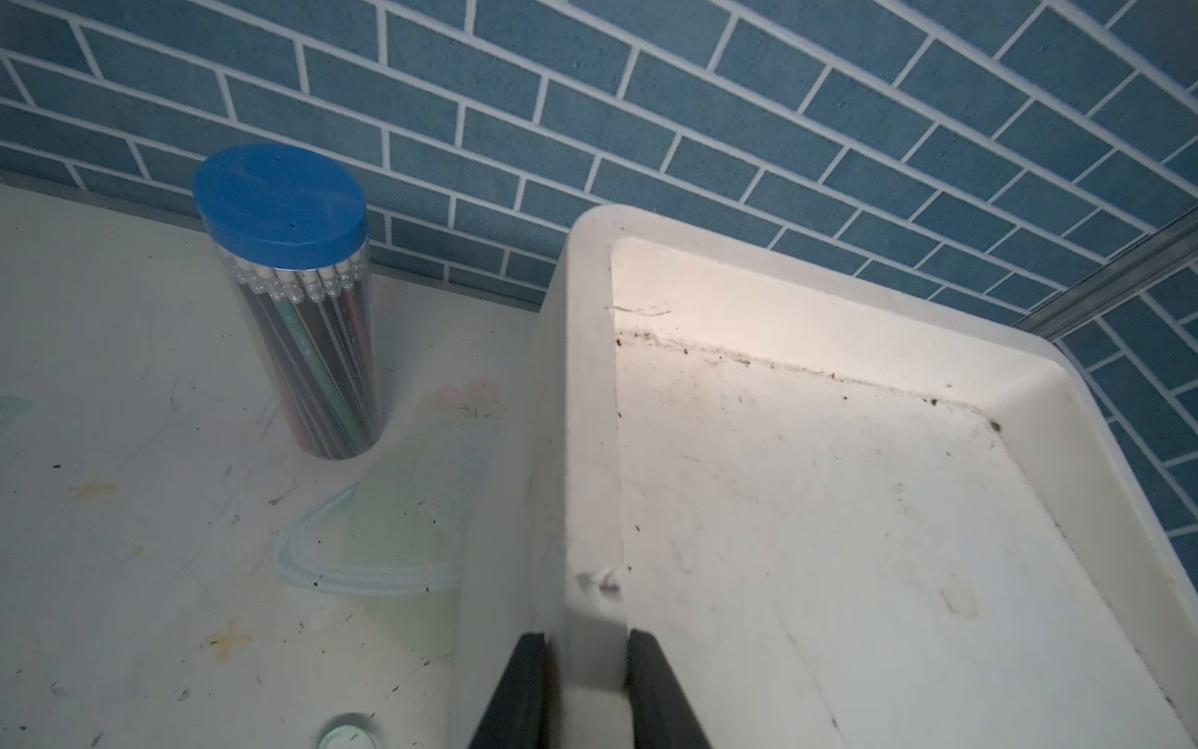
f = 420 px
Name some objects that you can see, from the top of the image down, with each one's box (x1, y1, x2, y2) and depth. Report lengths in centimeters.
small round lid: [193, 144, 368, 270], 19.2 cm
clear pencil container: [193, 144, 382, 459], 18.9 cm

